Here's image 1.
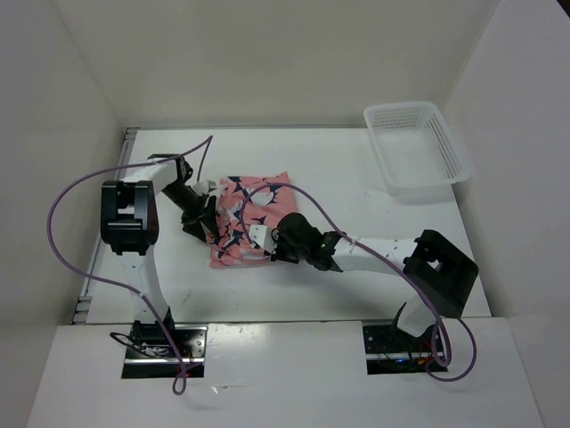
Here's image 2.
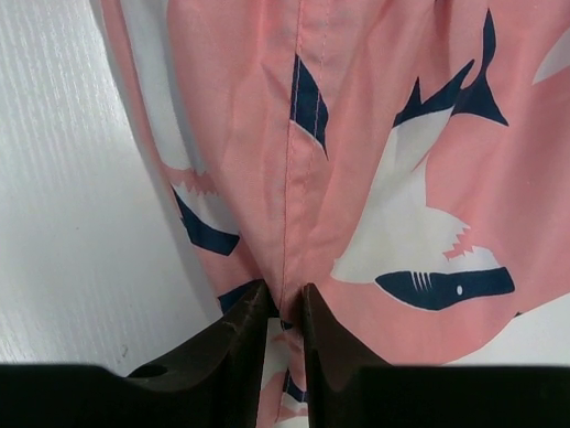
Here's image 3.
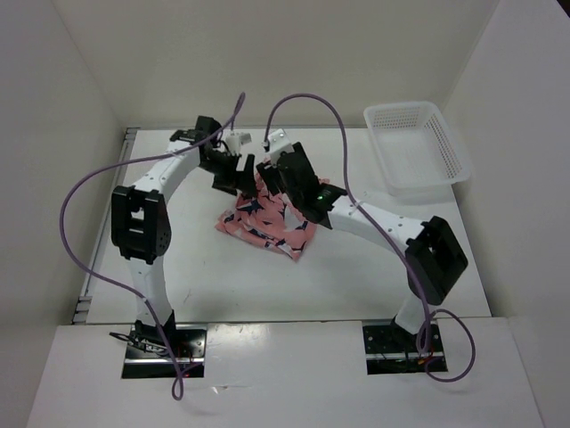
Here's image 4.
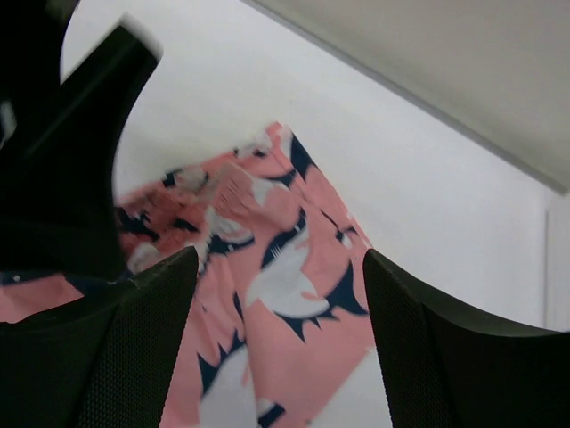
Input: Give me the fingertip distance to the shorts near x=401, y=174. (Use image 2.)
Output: Distance from the fingertips to the shorts near x=401, y=174: 0.072 m.
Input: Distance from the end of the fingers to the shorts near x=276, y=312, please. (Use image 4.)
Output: Distance from the fingertips to the shorts near x=276, y=312: 0.200 m.
